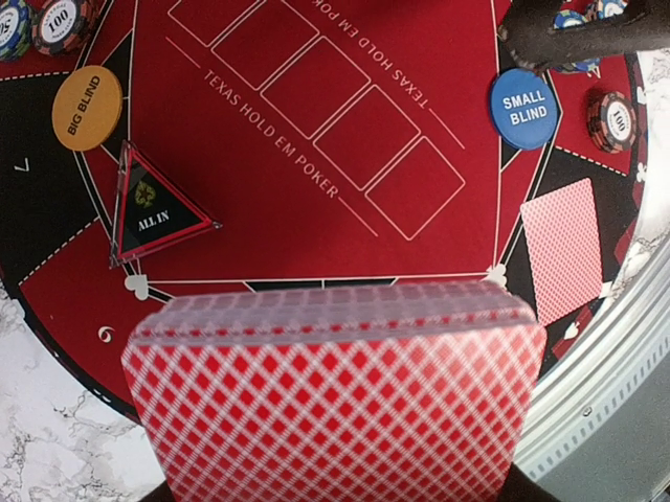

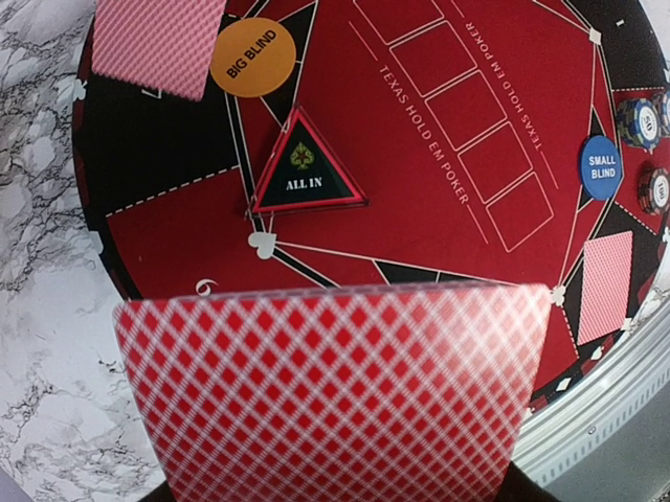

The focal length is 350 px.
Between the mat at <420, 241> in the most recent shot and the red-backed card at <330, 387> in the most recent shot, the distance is 6.7 inches.
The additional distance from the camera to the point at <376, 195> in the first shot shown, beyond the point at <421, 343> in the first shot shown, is 5.4 inches.
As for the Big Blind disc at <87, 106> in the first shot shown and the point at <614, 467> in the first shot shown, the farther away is the point at <614, 467> in the first shot shown.
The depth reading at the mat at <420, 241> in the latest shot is 8.1 inches.
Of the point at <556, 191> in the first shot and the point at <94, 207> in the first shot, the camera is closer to the point at <94, 207> in the first shot.
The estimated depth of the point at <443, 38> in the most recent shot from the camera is 7.1 inches.
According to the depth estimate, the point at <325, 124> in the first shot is 6.6 inches from the camera.
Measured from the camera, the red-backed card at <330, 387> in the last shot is 1.8 inches away.
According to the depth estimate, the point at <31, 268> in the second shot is 7.0 inches from the camera.
